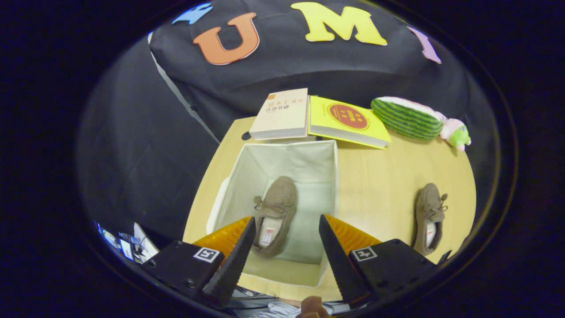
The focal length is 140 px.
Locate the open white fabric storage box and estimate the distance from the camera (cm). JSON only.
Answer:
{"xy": [309, 159], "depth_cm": 28.8}

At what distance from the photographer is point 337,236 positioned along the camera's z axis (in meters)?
0.096

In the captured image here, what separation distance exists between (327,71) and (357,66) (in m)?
0.140

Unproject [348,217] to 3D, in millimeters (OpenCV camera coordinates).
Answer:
(149, 158, 297)

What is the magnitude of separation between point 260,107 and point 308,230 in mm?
676

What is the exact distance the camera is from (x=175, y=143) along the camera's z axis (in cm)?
64.9

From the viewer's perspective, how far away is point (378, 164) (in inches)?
13.96

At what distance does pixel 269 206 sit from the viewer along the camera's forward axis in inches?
11.93

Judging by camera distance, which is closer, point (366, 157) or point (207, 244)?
point (207, 244)

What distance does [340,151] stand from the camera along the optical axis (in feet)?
1.401

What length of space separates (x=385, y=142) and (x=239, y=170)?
0.414m

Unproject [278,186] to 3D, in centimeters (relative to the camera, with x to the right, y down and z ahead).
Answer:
(-1.9, 7.1, 34.0)

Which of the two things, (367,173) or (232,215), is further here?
(367,173)

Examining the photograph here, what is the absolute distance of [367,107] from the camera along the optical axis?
562 millimetres

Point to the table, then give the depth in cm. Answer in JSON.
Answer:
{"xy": [379, 176], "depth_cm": 33.2}

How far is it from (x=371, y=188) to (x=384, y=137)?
0.184m

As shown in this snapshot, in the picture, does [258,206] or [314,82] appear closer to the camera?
[258,206]

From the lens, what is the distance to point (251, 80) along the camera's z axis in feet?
1.833

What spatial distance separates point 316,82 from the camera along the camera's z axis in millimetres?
524

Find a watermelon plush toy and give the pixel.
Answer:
(408, 118)
